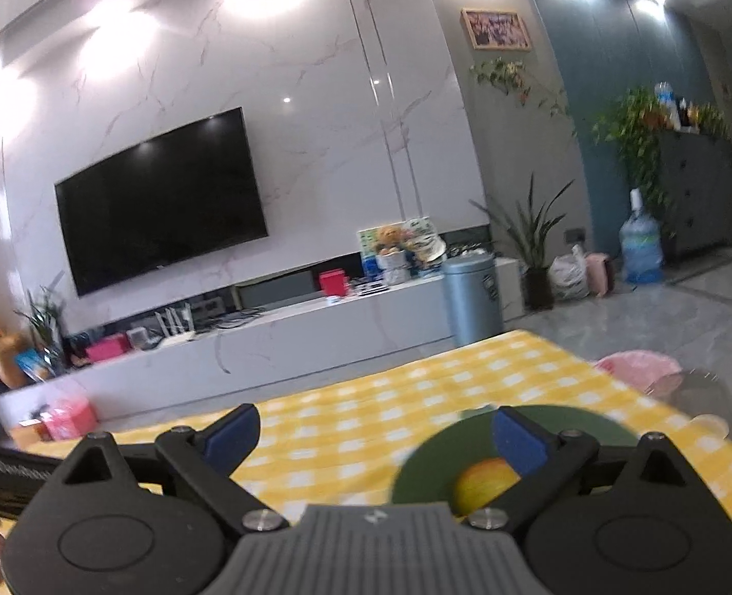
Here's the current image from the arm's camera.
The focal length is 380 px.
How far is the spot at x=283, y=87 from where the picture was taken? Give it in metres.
1.80
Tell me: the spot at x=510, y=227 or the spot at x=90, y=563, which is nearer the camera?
spot at x=90, y=563
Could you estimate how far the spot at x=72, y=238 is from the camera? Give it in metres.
1.68
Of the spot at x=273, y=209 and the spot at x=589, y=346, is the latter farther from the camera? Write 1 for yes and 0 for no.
0
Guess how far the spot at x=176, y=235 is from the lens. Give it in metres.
1.79
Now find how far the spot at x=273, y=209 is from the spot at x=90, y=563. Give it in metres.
1.98
